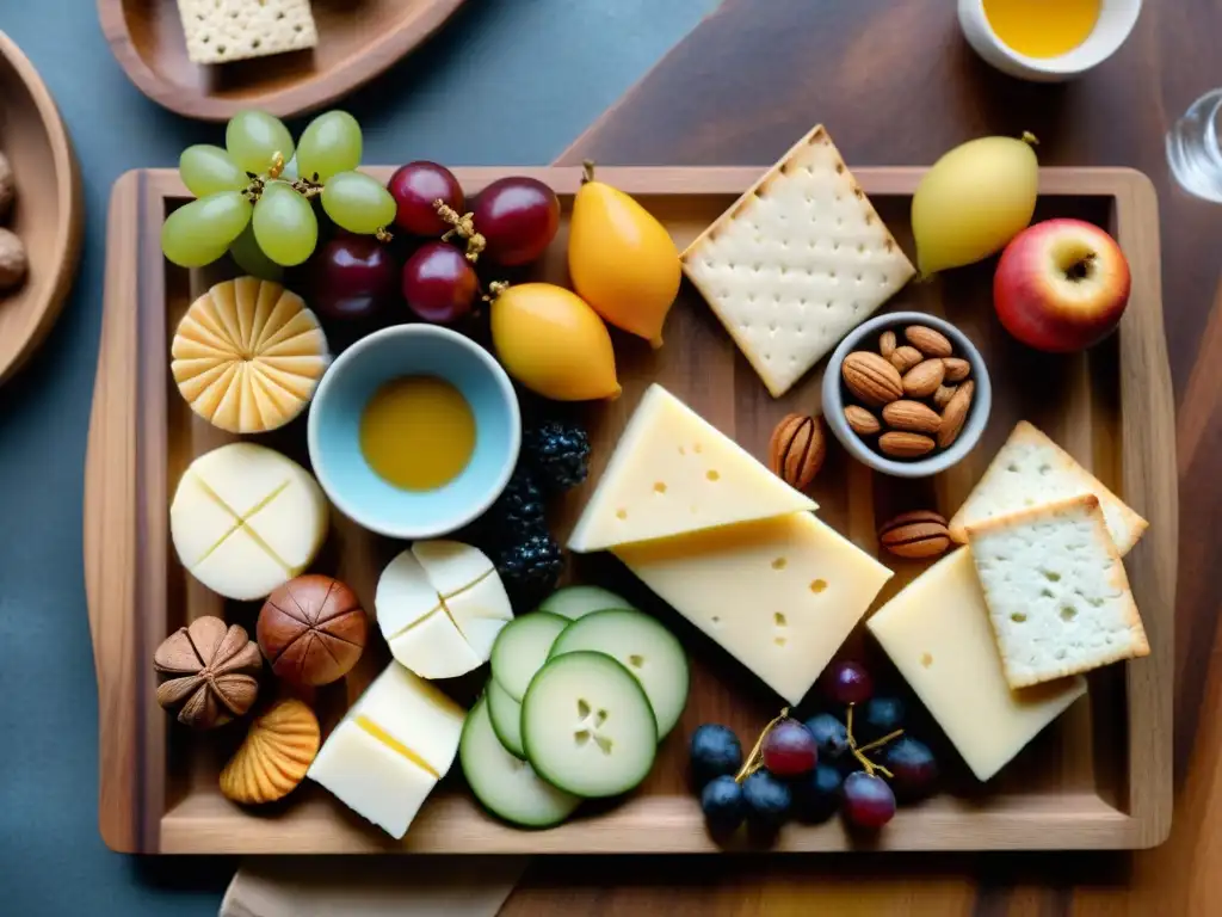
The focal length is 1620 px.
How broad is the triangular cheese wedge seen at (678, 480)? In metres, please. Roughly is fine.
0.05 m
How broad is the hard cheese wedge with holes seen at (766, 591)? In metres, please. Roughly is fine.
0.06 m
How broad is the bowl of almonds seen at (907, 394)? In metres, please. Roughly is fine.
0.06 m
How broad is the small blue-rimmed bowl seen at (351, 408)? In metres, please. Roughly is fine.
0.08 m
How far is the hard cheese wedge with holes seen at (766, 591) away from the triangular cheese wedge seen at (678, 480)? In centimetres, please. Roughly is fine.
5 cm
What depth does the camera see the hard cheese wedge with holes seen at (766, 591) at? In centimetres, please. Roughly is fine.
59 cm
